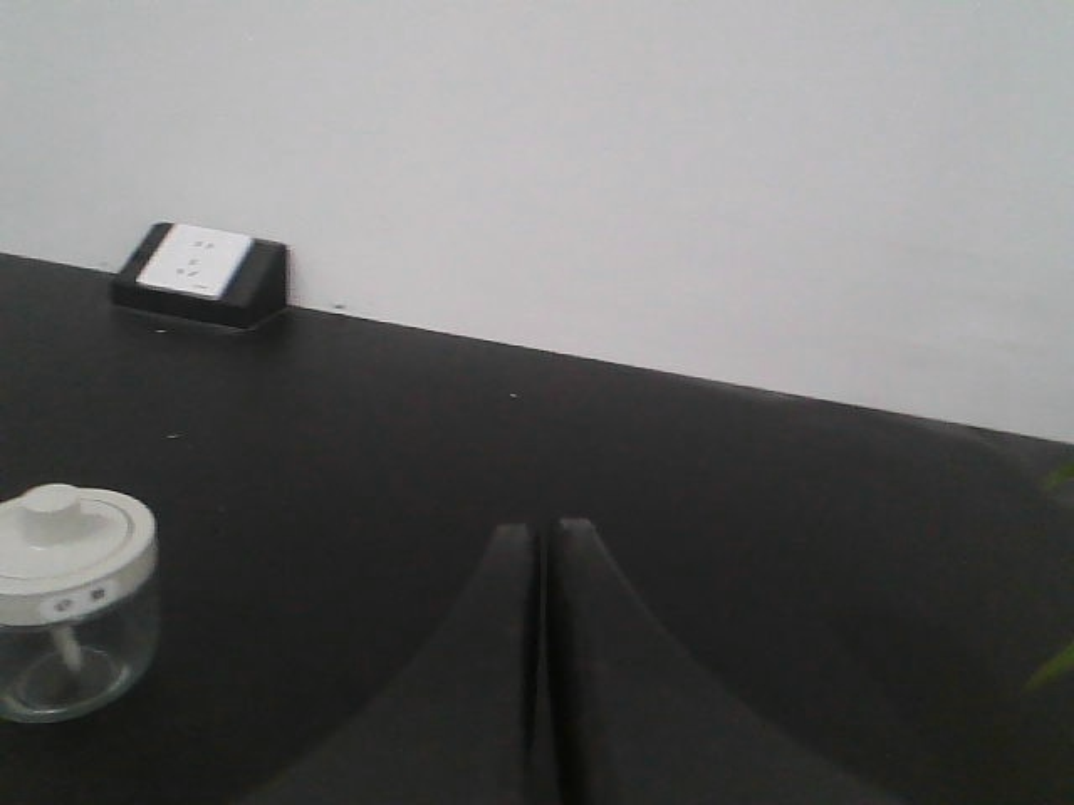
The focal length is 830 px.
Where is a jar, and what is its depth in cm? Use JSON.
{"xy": [79, 621], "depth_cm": 35.9}
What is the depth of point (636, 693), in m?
0.077
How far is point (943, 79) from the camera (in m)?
0.723
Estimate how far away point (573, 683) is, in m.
0.081
